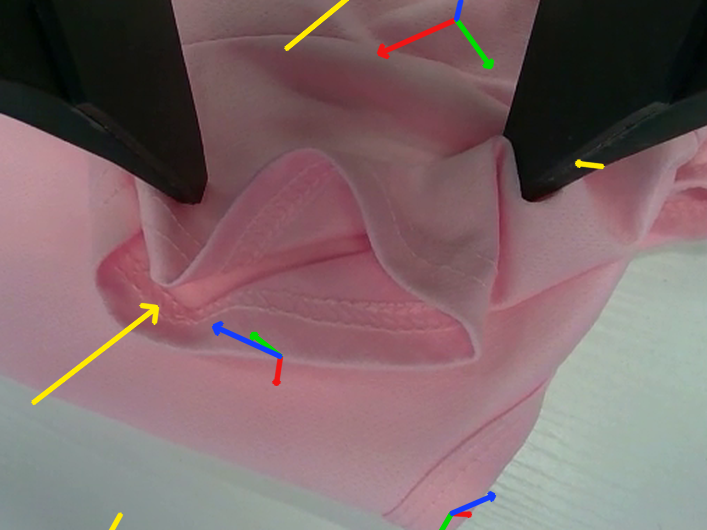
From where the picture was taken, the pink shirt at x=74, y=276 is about 6.5 inches away.
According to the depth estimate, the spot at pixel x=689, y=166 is 5.7 inches from the camera.
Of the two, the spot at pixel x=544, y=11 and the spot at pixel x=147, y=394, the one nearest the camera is the spot at pixel x=544, y=11.
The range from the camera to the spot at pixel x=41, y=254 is 6.5 inches.
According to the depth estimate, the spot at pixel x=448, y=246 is 5.5 inches from the camera.
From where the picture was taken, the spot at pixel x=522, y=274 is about 5.5 inches away.
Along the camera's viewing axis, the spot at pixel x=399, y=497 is 6.0 inches out.
